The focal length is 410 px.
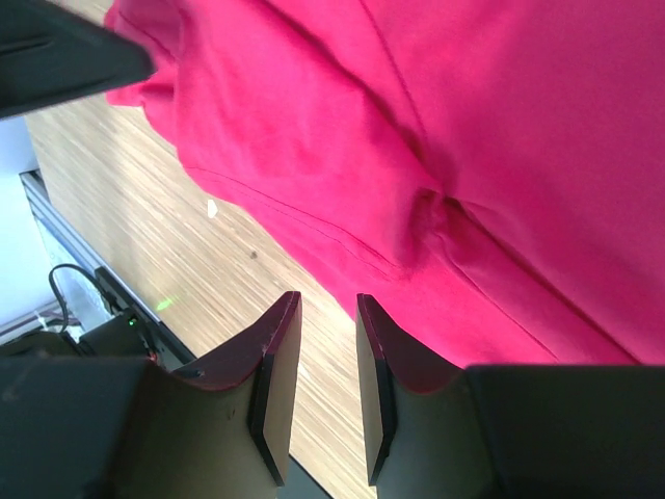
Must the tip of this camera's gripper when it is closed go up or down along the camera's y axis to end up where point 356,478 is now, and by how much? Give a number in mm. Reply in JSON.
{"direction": "down", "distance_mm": 167}

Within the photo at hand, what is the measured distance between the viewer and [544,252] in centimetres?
14.3

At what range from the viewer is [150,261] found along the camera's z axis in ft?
1.340

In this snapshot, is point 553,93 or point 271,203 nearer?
point 553,93

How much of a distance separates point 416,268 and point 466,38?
0.091 metres

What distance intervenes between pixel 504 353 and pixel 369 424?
0.330ft

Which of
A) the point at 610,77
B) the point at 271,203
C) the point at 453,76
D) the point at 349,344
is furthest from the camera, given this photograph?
the point at 349,344

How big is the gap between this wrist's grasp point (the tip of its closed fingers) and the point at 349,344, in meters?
0.112

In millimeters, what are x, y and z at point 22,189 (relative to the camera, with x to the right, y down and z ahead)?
(-470, -89, 606)

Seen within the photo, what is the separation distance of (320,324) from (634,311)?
0.563 ft

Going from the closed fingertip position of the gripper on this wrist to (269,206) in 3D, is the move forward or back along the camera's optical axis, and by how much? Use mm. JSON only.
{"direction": "forward", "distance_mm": 66}

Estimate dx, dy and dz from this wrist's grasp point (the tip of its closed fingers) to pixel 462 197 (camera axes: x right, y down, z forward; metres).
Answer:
(0.051, -0.038, 0.004)

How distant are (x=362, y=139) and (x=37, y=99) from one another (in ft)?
0.440

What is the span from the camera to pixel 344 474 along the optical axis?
33.8 centimetres

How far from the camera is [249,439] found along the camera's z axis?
6.2 cm

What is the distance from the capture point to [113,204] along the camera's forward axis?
0.404m

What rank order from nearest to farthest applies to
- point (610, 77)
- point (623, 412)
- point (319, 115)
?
point (623, 412), point (610, 77), point (319, 115)

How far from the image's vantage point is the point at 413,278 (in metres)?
0.183

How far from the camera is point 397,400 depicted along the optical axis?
0.054 metres

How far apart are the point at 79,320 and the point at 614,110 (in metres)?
0.848

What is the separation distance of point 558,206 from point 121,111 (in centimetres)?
31.0

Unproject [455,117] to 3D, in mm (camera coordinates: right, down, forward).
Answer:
(43, -46, 143)

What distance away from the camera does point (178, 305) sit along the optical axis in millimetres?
410

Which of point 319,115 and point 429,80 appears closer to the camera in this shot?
point 429,80

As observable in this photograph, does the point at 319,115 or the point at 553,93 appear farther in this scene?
the point at 319,115

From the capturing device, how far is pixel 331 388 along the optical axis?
0.288 meters

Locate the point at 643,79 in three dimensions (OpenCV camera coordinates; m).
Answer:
(0.082, -0.045, 0.107)
